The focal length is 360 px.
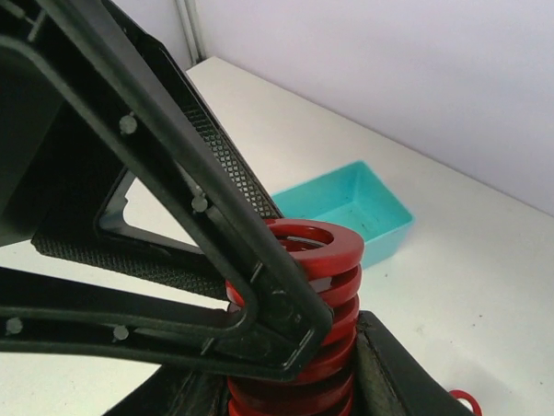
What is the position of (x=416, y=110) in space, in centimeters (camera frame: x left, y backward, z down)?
(-19.1, -48.9, -13.3)

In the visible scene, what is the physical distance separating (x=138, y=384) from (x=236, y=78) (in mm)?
566

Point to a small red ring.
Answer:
[462,402]

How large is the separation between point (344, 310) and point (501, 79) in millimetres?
416

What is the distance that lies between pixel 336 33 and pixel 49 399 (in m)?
0.563

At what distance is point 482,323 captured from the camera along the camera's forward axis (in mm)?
386

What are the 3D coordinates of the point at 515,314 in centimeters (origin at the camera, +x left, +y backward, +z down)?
(-26.3, -39.0, 11.7)

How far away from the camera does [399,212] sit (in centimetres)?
41.2

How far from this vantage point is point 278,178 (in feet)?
1.774

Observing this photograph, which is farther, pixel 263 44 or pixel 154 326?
pixel 263 44

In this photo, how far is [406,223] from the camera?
405 mm

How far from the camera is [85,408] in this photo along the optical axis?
0.360m

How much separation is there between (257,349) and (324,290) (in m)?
0.019

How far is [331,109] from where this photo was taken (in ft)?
2.007

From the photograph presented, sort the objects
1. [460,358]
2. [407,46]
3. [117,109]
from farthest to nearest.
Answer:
1. [407,46]
2. [460,358]
3. [117,109]

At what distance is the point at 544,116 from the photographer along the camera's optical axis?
0.375 metres

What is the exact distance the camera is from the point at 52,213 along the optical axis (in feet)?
0.334

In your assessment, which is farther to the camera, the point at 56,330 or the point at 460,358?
the point at 460,358
